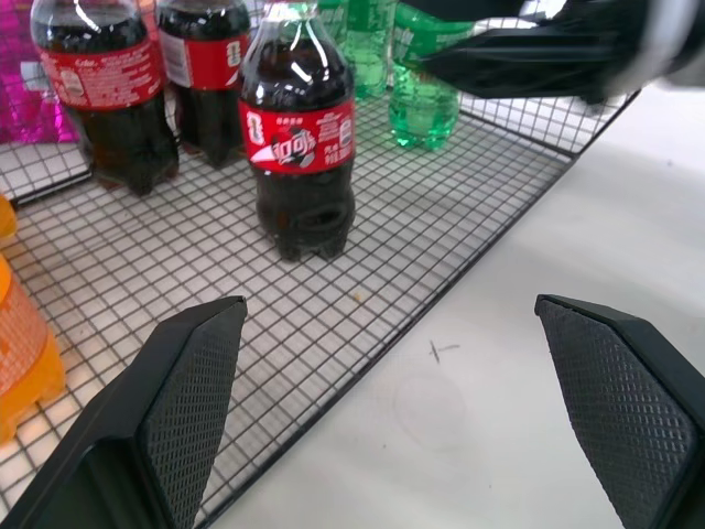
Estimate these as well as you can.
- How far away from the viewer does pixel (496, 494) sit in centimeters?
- Approximately 18.6 cm.
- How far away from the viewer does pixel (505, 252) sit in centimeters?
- Approximately 29.4 cm.
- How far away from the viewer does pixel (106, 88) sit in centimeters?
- Approximately 24.8 cm.
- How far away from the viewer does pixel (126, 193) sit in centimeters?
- Approximately 31.8 cm.
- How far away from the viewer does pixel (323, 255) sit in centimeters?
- Approximately 28.0 cm.
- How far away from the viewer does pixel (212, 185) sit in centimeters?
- Approximately 33.2 cm.
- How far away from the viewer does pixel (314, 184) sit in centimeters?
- Approximately 23.8 cm.
